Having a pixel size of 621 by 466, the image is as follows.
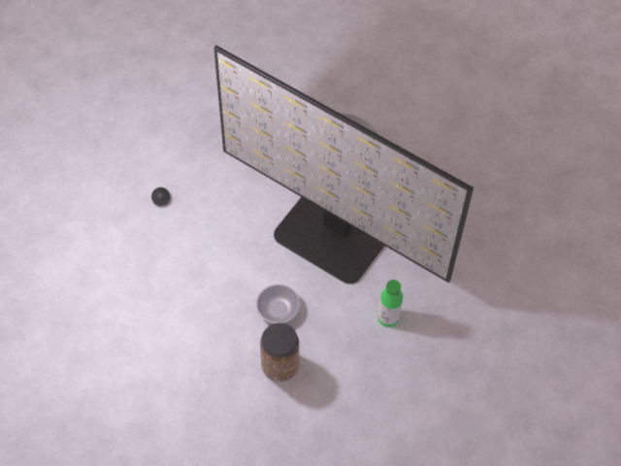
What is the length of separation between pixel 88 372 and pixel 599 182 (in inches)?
47.49

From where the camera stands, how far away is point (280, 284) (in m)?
2.457

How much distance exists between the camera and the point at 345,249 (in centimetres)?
252.4

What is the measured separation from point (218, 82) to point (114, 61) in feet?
1.797

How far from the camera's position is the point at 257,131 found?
2.392m

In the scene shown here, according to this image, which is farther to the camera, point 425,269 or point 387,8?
point 387,8

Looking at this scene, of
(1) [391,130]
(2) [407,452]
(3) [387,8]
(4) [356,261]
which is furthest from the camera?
(3) [387,8]

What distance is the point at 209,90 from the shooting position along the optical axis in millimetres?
2750

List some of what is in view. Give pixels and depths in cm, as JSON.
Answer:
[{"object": "ball", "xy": [160, 196], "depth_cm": 255.2}, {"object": "jar", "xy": [279, 351], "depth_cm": 227.3}]

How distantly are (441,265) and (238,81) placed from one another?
552mm

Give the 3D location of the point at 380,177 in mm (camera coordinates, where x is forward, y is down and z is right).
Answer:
(2239, -108, 136)

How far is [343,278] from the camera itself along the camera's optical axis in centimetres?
248.8

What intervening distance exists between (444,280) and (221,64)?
632 millimetres

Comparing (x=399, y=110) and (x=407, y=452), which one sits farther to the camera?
(x=399, y=110)

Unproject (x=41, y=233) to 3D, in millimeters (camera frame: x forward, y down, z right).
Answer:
(2546, 1, -590)

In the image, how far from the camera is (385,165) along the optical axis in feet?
7.206

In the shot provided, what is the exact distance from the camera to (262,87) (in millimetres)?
2251

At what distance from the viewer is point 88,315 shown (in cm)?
244.7
